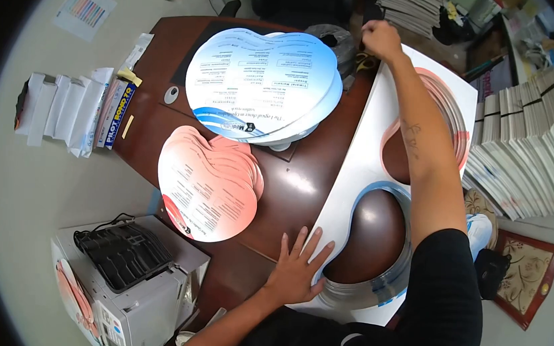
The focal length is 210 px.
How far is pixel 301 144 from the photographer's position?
21.09 inches

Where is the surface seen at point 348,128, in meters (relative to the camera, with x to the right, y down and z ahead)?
(0.201, -0.129, 0.549)

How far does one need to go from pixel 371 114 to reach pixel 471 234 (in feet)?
2.87

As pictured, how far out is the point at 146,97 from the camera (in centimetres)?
65.6

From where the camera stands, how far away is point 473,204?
64.8cm

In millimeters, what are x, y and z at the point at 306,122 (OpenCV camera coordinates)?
(48, -84, 334)

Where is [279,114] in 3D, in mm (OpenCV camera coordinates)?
(3, -96, 328)

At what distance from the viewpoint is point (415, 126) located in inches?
9.32

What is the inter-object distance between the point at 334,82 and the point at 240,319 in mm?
466

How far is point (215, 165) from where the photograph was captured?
1.567 feet

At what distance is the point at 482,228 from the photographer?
607 mm

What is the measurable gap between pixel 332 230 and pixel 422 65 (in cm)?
44.7

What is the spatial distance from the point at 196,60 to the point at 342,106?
0.40 m

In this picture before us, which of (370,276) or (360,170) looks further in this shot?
(370,276)

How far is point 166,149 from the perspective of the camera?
0.51 m

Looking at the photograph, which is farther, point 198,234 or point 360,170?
point 198,234

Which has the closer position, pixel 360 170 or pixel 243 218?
pixel 360 170

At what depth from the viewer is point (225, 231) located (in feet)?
1.50

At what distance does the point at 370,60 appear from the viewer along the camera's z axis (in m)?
0.50

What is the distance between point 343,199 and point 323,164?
0.563 feet

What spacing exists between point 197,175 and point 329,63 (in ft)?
1.27
